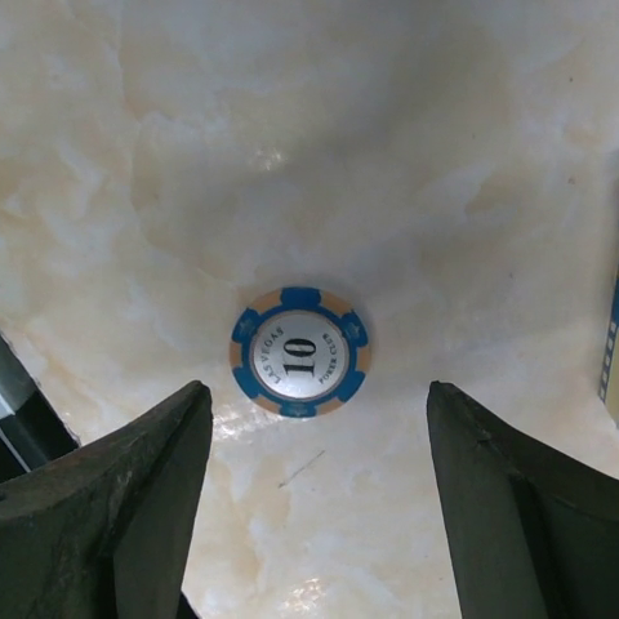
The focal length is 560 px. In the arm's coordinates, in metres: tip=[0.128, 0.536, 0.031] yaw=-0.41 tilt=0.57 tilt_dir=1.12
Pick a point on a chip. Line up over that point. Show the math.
Chip: at (301, 344)
Spot straight below the gripper: (321, 371)
Gap right in the image: about -0.006 m
Gap up in the image: about 0.008 m
Image right, in the arm's axes = (cos(yaw), sin(yaw)) = (cos(-0.41), sin(-0.41)) = (0.917, -0.399)
Image up, in the arm's axes = (-sin(yaw), cos(yaw)) = (0.399, 0.917)
Move = gap right * image right + gap up * image up = -0.006 * (0.917, -0.399) + 0.008 * (0.399, 0.917) = (-0.002, 0.010) m
Target = tip + move = (0.128, 0.536) + (-0.002, 0.010) = (0.126, 0.546) m
Length of the move = sqrt((-0.002)^2 + 0.010^2) = 0.010 m
Lined up to begin with (within 0.02 m)? 0.010 < 0.02, so yes
